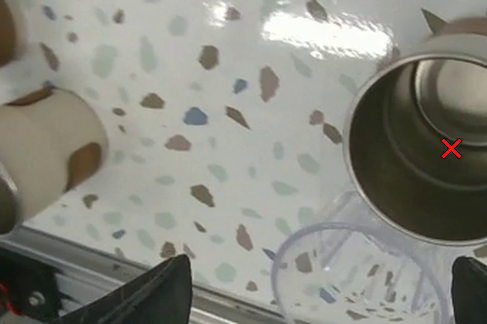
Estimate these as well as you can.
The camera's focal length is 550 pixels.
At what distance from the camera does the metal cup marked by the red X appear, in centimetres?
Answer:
27.9 cm
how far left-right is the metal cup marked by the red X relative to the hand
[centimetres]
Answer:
right: 6.5 cm
